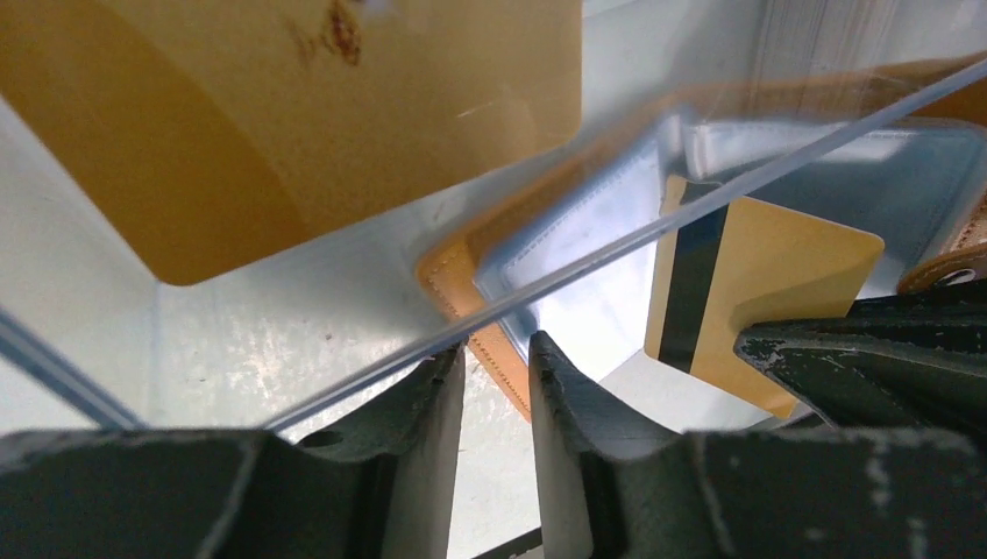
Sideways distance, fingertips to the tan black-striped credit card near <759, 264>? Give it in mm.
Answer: It's 78mm to the right.
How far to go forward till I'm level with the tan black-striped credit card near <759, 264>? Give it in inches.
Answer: 0.6in along the approach axis.
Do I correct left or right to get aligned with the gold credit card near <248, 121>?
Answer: It's left for the gold credit card near <248, 121>.
